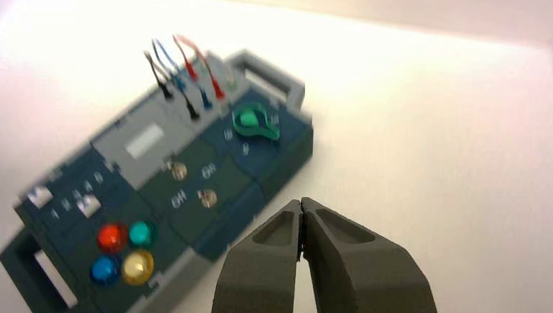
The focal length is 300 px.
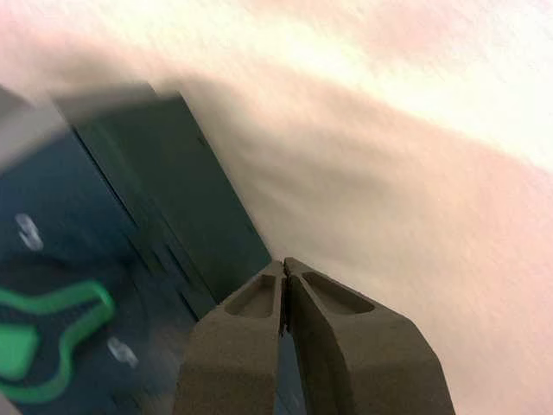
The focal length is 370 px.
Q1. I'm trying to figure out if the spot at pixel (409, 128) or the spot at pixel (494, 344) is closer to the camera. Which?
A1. the spot at pixel (409, 128)

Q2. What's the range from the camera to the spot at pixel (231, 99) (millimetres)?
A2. 191 millimeters

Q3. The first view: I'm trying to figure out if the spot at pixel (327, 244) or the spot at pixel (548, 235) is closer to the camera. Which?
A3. the spot at pixel (327, 244)

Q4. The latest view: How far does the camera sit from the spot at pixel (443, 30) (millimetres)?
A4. 174 millimeters

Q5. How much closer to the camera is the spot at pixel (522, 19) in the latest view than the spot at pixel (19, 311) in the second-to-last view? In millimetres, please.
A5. 213 millimeters

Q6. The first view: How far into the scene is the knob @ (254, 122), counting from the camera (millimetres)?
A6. 365 millimeters

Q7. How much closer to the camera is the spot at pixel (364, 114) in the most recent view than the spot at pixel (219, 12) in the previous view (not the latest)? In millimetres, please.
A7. 449 millimeters

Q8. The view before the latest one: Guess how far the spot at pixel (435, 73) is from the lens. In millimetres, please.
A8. 510 millimeters

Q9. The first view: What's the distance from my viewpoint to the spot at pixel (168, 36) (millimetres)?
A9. 613 millimeters

